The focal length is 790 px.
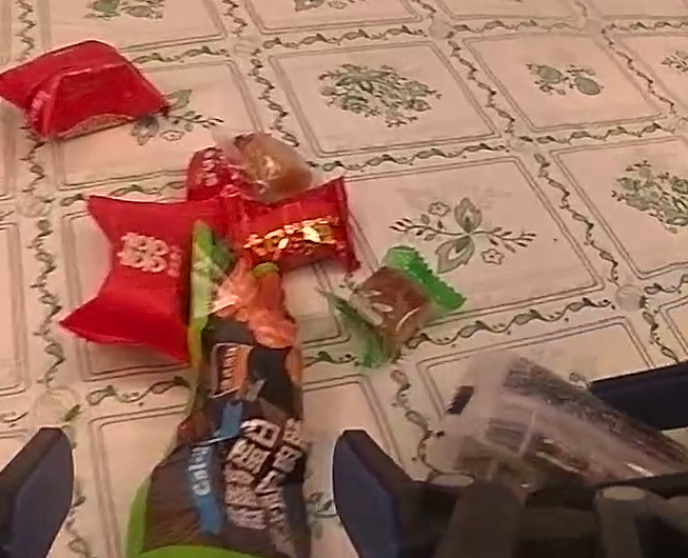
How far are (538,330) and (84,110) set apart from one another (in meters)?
0.190

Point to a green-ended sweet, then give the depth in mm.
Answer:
[391,305], 246 mm

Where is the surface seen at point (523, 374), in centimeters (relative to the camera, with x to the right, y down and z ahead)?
(5.0, 2.6, 21.3)

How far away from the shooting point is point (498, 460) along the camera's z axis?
19.8 centimetres

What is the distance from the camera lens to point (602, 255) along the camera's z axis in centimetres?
29.5

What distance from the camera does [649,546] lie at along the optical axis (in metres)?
0.088

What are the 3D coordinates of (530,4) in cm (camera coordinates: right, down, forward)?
(11.0, -15.3, 42.1)

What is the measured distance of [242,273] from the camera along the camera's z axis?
22.6 centimetres

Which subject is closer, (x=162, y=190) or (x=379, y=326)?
(x=379, y=326)

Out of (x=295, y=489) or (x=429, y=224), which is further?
(x=429, y=224)

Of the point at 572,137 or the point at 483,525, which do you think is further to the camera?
the point at 572,137

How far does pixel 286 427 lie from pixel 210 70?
0.657 ft

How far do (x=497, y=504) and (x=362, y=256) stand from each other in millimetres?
187

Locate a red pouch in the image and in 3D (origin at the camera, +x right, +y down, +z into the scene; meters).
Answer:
[143,284], at (-0.057, 0.002, 0.221)

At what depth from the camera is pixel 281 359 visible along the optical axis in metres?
0.207

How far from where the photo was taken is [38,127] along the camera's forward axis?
0.275 metres

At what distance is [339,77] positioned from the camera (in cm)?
35.2

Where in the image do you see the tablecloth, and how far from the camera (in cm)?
[542, 95], 36.5 cm

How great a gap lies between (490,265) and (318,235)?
0.218ft

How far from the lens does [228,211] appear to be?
0.261 metres

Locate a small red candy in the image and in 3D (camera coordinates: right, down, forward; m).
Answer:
(296, 232), at (-0.016, -0.015, 0.259)
